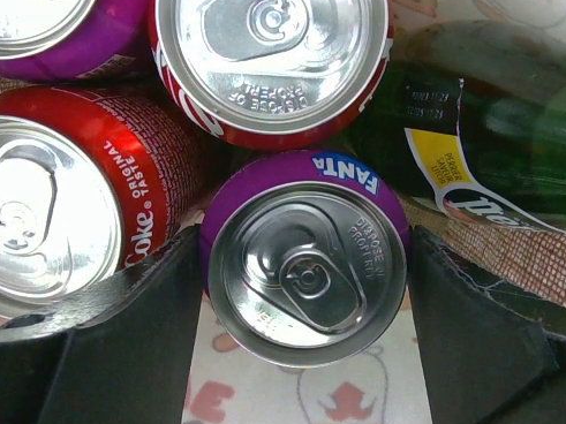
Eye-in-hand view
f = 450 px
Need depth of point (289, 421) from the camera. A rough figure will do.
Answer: Relative to the camera, point (289, 421) sits at a depth of 6 in.
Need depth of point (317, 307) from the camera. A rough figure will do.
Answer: Relative to the camera, point (317, 307) sits at a depth of 5 in.
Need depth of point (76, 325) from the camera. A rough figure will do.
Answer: Relative to the camera, point (76, 325) sits at a depth of 3 in.
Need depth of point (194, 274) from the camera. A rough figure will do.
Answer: Relative to the camera, point (194, 274) sits at a depth of 5 in.
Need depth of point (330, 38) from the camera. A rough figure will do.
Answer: Relative to the camera, point (330, 38) sits at a depth of 4 in.
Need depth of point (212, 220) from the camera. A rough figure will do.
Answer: Relative to the camera, point (212, 220) sits at a depth of 5 in.
